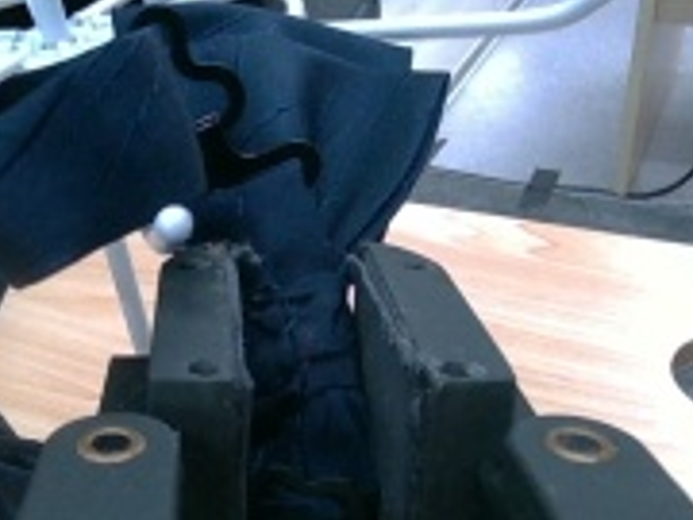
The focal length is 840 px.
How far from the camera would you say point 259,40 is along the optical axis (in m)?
0.108

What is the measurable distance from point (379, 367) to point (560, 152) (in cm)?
173.5

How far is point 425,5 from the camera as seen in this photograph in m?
2.449

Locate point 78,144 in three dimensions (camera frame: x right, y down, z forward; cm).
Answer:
(-2.9, -1.2, 8.8)

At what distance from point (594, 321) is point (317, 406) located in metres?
0.313

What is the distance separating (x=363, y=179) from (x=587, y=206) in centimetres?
156.0

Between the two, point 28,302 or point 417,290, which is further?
point 28,302

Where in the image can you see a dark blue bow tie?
(263, 140)

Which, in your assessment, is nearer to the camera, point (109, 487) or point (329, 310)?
point (109, 487)

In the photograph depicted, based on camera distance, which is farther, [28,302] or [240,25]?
[28,302]

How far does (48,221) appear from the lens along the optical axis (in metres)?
0.088

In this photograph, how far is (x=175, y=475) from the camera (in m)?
0.063

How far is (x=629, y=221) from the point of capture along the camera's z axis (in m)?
1.556

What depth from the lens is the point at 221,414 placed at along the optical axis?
0.073m

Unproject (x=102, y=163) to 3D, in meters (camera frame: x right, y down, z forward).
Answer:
(-0.027, -0.011, 0.089)

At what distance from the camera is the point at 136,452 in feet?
0.215

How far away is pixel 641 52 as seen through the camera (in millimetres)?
1467
